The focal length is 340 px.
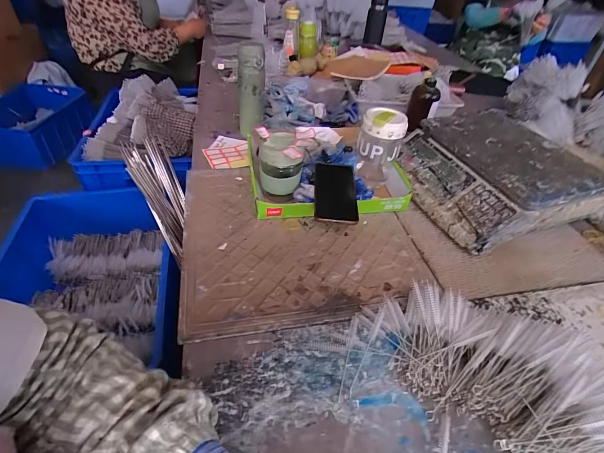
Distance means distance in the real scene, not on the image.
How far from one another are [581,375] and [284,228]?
445 mm

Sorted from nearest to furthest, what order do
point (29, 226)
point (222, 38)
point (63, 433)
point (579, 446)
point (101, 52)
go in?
point (63, 433) < point (579, 446) < point (29, 226) < point (101, 52) < point (222, 38)

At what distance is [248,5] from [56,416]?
67.62 inches

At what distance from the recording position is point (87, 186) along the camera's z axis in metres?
1.011

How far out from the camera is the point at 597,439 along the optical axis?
0.343 meters

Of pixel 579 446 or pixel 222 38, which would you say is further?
pixel 222 38

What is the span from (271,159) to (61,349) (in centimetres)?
39.7

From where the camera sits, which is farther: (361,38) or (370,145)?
(361,38)

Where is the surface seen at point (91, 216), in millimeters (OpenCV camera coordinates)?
(-640, -31, 1032)

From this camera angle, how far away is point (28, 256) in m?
0.946

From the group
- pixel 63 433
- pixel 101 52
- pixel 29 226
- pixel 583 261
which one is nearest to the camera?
pixel 63 433

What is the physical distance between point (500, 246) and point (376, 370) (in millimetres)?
337

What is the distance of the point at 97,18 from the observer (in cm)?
119.0

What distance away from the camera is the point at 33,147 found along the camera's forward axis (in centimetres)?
168.5

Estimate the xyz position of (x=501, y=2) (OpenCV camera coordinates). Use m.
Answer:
(0.843, -0.950, 1.448)

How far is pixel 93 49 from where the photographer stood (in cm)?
127.6

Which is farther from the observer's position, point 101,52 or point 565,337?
point 101,52

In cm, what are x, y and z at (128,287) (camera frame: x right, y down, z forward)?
(-47.6, 16.6, 93.6)

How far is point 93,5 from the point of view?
115.6 cm

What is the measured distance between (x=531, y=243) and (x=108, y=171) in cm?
106.3

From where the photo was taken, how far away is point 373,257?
58.4 centimetres

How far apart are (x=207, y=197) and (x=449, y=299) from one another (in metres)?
0.461

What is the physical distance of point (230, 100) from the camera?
107.4 cm
